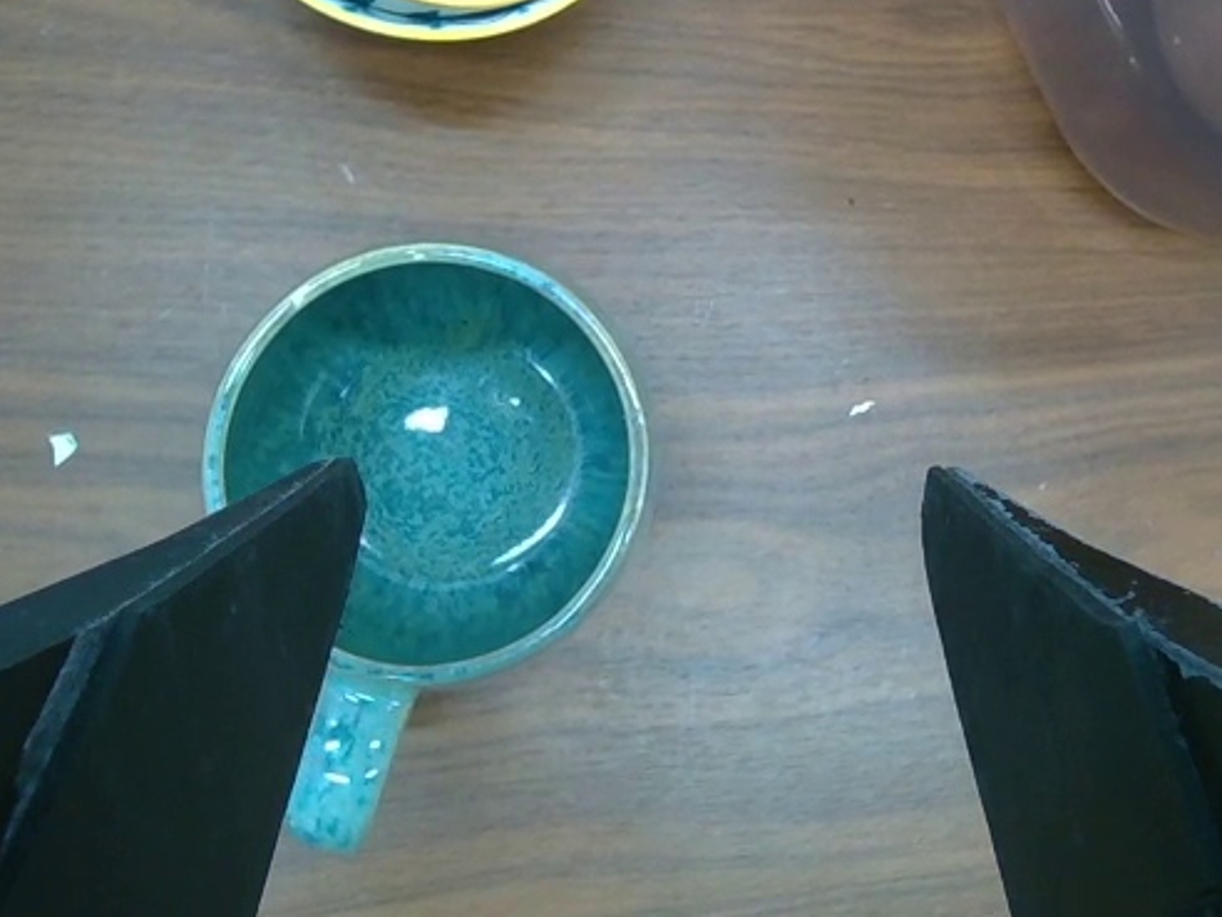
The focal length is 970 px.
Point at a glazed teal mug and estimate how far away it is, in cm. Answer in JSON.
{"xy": [445, 369], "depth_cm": 27.6}
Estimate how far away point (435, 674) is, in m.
0.195
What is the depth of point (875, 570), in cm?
30.3
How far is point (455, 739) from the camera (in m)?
0.274
